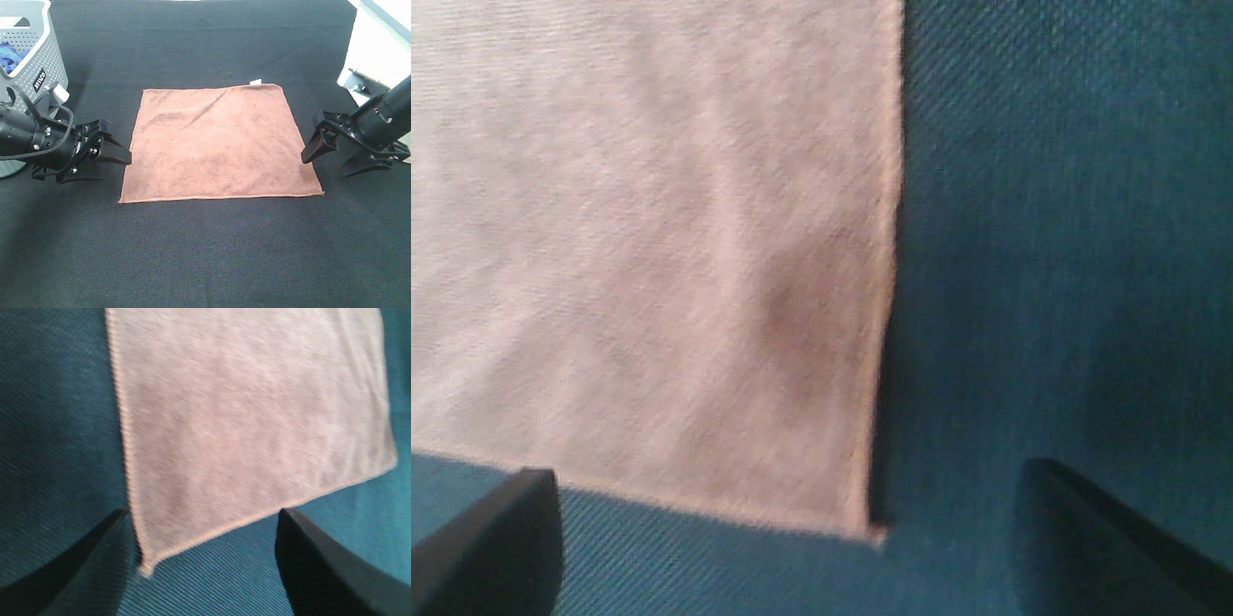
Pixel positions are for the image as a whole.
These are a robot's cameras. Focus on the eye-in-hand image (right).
how far is the towel near [604, 252] off the gripper line vertically in the hand cam
0.024 m up
Identify whether the towel near [604, 252] is left or right of the gripper in the image.
left
Tell me how much farther the gripper must advance to line up with the towel near [604, 252].
0.080 m
